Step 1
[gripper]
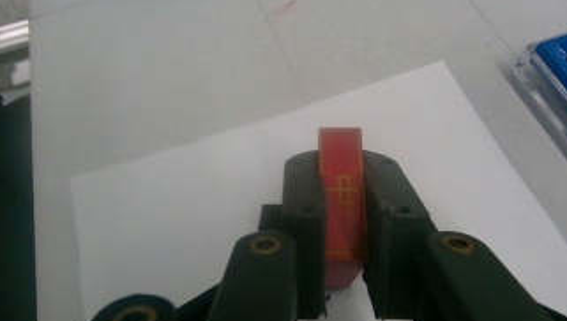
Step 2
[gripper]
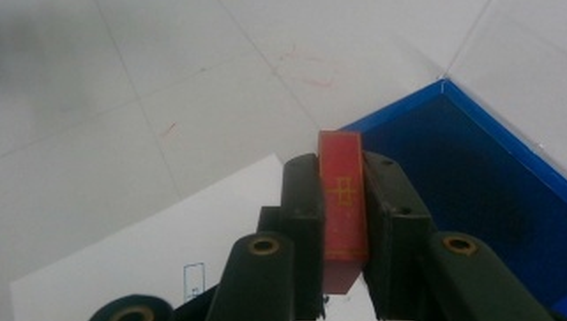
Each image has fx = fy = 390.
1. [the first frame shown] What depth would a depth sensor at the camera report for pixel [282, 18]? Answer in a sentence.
It's 177 millimetres away.
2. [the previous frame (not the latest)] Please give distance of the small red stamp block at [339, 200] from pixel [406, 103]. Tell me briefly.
roughly 73 millimetres
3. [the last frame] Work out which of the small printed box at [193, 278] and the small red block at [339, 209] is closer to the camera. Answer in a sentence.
It's the small red block.
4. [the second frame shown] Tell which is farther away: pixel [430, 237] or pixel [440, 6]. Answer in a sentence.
Pixel [440, 6] is further.
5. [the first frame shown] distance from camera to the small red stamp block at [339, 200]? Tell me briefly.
About 91 millimetres from the camera.
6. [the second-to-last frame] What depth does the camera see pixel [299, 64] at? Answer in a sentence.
The depth is 165 millimetres.
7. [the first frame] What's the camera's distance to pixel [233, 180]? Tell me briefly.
Looks like 139 millimetres.
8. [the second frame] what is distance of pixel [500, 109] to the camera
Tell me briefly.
Estimated at 227 millimetres.
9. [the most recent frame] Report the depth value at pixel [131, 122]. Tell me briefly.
Maybe 260 millimetres.
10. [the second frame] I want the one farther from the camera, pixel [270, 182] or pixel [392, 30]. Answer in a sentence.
The farther one is pixel [392, 30].
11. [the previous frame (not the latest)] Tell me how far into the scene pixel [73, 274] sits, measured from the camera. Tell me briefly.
Somewhere near 131 millimetres.
